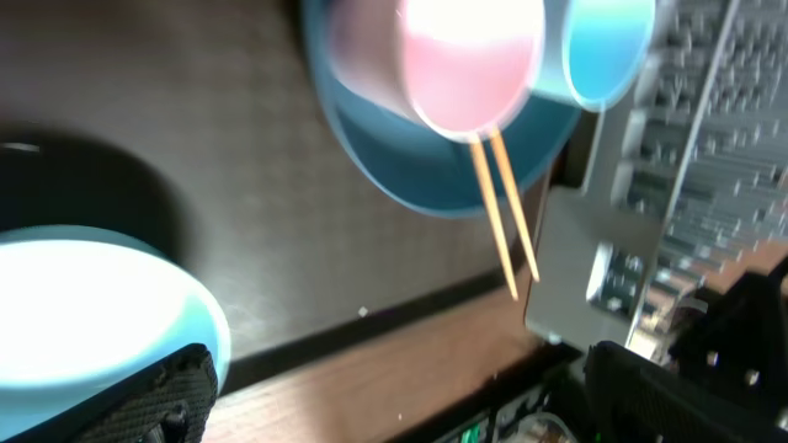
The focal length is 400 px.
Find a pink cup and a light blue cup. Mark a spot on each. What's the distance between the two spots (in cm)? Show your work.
Pink cup: pixel (436, 57), depth ≈ 21.0 cm
Light blue cup: pixel (105, 308), depth ≈ 18.3 cm
Offset in the image plane ≈ 20.0 cm
Depth offset = 21.0 - 18.3 = 2.7 cm
Straight-line distance = sqrt(offset in the image plane^2 + depth offset^2) = sqrt(20.0^2 + 2.7^2) = 20.2 cm
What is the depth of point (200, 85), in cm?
18.4
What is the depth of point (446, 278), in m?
0.329
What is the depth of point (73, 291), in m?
0.172
